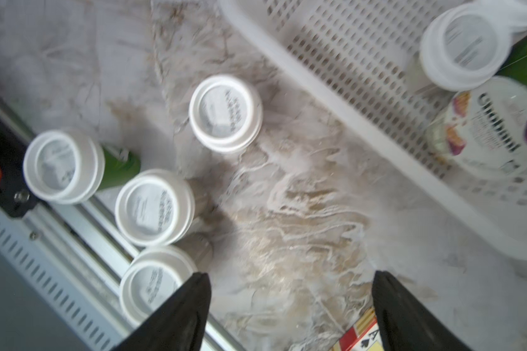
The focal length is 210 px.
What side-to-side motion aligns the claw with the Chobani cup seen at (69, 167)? left 23.0 centimeters
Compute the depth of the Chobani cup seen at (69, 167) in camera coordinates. about 21.6 centimeters
